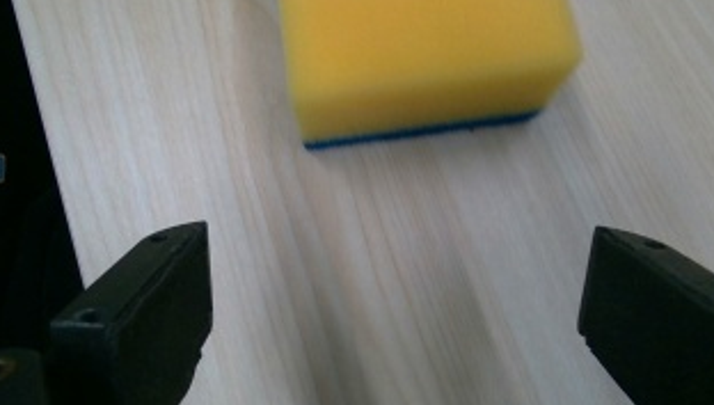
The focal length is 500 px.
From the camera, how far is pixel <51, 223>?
23.8 cm.
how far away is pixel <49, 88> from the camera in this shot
14.9 cm.
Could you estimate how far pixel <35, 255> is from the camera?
23.3 cm.
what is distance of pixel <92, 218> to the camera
14.1 cm.
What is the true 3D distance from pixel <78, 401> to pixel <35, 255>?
20.8 cm.
